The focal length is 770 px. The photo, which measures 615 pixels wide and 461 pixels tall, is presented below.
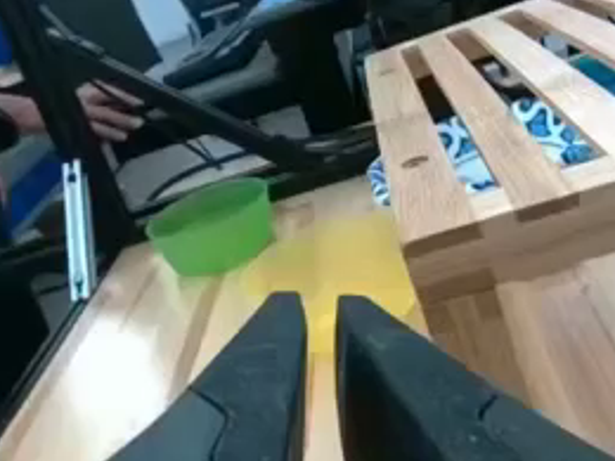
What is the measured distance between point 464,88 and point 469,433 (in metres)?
0.240

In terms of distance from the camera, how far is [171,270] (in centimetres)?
71.6

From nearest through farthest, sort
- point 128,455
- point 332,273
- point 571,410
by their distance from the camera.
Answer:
point 128,455 < point 571,410 < point 332,273

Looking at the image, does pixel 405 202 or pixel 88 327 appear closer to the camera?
pixel 405 202

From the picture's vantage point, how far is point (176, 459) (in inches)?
2.45

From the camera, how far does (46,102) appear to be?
2.484 feet

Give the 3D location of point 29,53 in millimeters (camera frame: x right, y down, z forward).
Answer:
(-275, -175, 735)

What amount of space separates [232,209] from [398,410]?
2.194 ft

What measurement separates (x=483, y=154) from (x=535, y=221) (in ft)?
0.139

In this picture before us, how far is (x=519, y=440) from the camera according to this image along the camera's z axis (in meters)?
0.067

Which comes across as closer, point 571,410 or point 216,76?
point 571,410

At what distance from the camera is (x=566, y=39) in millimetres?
305

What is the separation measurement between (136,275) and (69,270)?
0.248ft

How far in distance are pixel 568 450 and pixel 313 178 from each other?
0.724 metres

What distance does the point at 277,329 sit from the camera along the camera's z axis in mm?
92

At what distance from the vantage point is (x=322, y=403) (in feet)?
1.427

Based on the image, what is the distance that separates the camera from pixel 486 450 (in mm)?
66

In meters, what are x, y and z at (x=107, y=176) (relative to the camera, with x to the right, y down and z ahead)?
(-0.213, -0.058, 0.802)

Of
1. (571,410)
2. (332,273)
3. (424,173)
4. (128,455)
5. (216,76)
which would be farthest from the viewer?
(216,76)

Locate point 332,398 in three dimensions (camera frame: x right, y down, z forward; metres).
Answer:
(0.013, 0.094, 0.437)

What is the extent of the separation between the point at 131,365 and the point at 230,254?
0.496ft

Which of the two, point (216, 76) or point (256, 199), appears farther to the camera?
point (216, 76)

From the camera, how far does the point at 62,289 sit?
86.4 centimetres
